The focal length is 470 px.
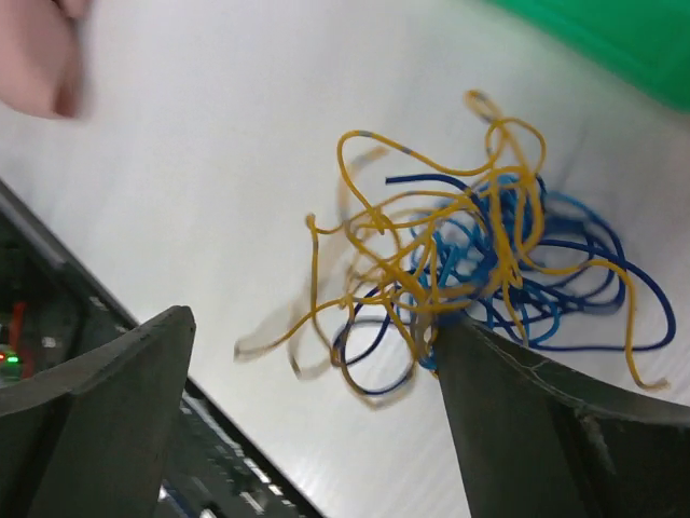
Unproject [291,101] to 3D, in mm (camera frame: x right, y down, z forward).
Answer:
(-29, -84, 248)

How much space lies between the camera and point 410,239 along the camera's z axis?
0.702 ft

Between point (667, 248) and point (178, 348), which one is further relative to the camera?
point (667, 248)

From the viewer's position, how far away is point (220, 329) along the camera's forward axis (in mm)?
269

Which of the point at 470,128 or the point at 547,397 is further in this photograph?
the point at 470,128

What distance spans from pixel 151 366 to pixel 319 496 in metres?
0.161

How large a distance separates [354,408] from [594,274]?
121 mm

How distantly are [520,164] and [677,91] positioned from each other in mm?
58

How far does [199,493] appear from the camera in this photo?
27.2 centimetres

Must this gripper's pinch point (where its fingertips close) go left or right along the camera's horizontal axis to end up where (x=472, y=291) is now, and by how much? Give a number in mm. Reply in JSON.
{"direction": "right", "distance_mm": 64}

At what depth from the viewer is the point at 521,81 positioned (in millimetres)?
194

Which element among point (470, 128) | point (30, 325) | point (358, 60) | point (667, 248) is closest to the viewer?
point (667, 248)

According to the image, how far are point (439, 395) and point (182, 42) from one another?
25.8 cm

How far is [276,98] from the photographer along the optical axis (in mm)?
253

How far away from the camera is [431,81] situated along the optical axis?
0.695ft

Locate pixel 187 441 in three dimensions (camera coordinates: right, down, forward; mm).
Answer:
(-97, 112, 277)

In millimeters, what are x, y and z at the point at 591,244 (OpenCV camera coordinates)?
(92, -5, 181)

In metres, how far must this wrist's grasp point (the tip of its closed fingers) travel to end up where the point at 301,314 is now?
0.095

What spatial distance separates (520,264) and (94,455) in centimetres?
16.3

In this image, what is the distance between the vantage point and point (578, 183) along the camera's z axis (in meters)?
0.184

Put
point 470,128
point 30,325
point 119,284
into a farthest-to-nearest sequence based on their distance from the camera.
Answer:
point 30,325
point 119,284
point 470,128

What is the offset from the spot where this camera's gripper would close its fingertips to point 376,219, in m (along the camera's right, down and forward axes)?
(0.027, -0.036, 0.074)

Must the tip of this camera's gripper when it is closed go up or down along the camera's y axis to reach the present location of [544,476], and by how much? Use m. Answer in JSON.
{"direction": "down", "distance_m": 0.019}

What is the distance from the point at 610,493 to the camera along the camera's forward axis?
64 mm

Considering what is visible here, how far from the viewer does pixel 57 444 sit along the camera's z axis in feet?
0.228

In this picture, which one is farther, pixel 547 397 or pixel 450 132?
pixel 450 132

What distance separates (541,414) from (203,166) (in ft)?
0.804
